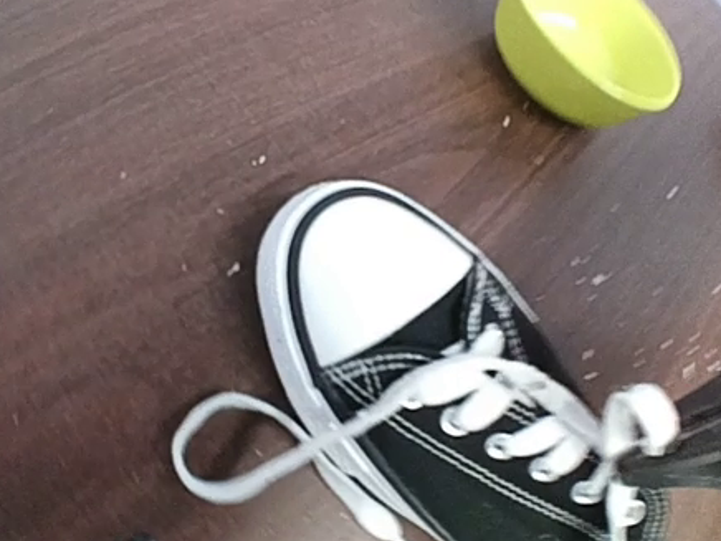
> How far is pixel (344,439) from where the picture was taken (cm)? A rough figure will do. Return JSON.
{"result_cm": 16}
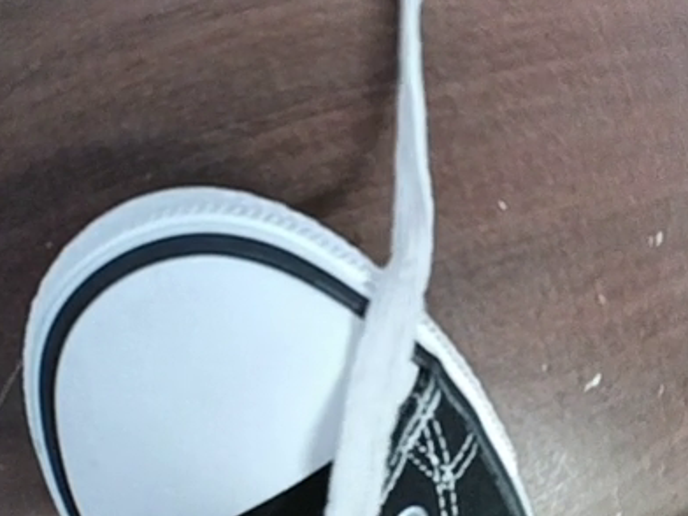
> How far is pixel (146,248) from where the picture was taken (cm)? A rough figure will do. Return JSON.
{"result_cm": 9}
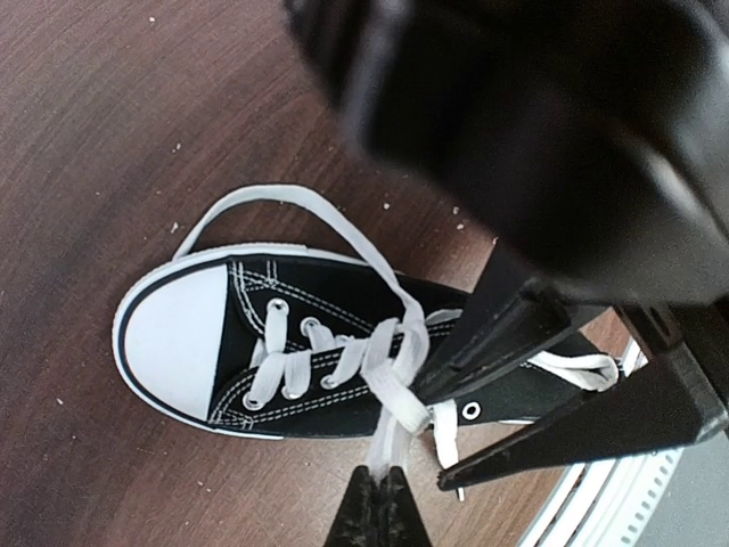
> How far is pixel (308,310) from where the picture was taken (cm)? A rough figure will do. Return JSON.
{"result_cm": 17}
